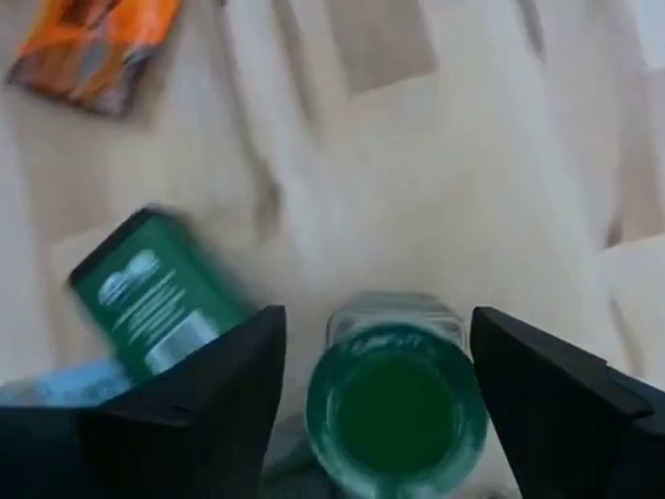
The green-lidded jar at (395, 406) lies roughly 1.8 centimetres from the fingertips.
